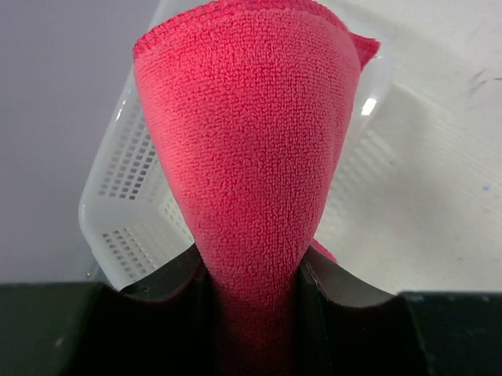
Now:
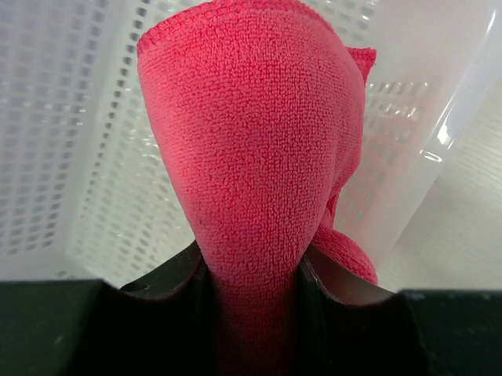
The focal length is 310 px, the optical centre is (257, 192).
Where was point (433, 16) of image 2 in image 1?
[405, 81]
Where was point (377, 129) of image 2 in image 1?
[364, 149]
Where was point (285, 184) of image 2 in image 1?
moved
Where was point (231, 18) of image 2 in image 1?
moved
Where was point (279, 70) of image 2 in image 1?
moved
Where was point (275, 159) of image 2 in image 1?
moved
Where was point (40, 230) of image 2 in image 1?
[115, 196]
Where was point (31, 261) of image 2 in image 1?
[106, 218]
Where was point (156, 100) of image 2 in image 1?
moved
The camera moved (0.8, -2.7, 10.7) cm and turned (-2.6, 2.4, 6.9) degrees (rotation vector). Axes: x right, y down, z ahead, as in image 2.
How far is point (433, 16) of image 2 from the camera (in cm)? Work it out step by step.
Match in image 1: (405, 81)
Lens distortion: small
With the camera's turn undone = (405, 81) rotated by (2.6, -2.4, -6.9) degrees = (377, 51)
Parallax in x = 377 - 433 = -56 px
Pixels from centre = 377 - 257 = 120 px
Depth = (focal length · move right - pixels from centre · move ahead) / parallax = (310 · 0.8 - 120 · 10.7) / (-56) = (248 - 1284) / (-56) = -1036 / (-56) = 18.5 cm
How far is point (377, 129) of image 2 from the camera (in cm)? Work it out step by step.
Match in image 1: (364, 149)
Lens distortion: small
With the camera's turn undone = (364, 149) rotated by (2.6, -2.4, -6.9) degrees = (344, 124)
Parallax in x = 344 - 377 = -33 px
Pixels from centre = 344 - 257 = 87 px
Depth = (focal length · move right - pixels from centre · move ahead) / parallax = (310 · 0.8 - 87 · 10.7) / (-33) = (248 - 930.9) / (-33) = -682.9 / (-33) = 20.7 cm
